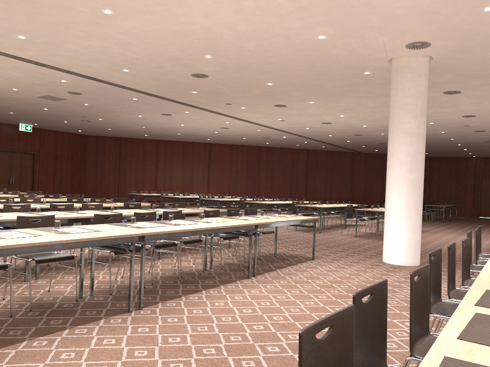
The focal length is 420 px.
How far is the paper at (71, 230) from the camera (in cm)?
441.4
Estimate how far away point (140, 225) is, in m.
5.221
